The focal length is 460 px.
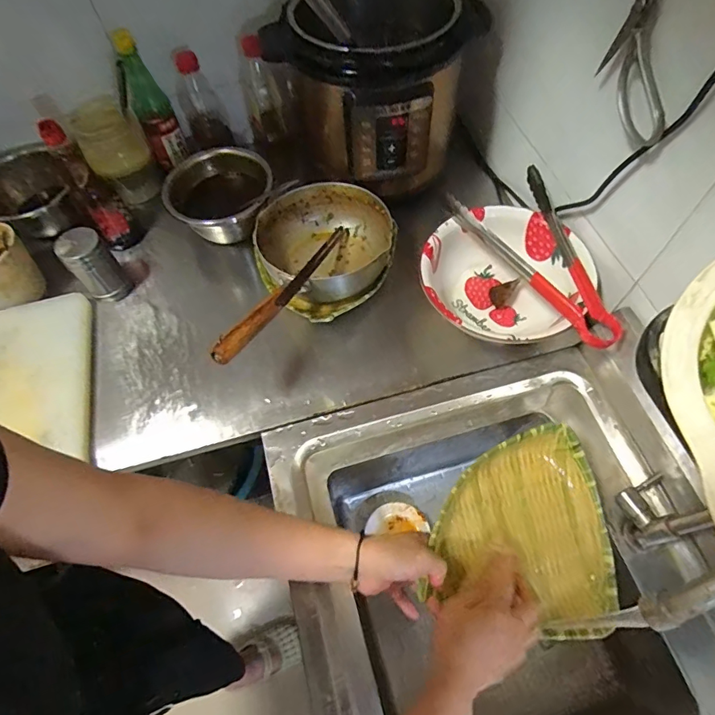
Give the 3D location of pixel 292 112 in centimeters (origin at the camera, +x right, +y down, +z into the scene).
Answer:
(-11.4, -43.0, 80.3)

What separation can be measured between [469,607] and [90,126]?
2.634 feet

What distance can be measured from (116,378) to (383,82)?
1.797 ft

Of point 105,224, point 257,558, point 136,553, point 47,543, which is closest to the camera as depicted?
point 47,543

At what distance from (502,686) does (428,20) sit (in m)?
0.966

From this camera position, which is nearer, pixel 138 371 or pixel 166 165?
pixel 138 371

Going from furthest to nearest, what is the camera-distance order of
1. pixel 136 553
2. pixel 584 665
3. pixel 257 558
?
pixel 584 665, pixel 257 558, pixel 136 553

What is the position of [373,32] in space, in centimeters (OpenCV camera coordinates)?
(2.5, -50.0, 70.2)

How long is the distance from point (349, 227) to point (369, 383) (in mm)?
278

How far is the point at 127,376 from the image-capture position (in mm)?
653

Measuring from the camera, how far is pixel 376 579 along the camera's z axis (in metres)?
0.429

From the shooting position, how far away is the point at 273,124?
831mm

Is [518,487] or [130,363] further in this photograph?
[130,363]

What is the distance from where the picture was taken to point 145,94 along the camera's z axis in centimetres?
72.3

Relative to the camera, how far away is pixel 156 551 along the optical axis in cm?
37.3

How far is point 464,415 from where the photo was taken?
2.000 ft

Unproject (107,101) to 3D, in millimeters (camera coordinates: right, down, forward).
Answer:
(-385, -395, 703)

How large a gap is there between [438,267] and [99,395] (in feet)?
1.699

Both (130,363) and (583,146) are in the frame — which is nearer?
(130,363)

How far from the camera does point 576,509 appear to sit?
518mm

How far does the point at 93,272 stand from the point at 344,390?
0.401 metres

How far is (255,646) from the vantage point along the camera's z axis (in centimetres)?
110.3

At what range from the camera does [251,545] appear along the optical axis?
1.325ft
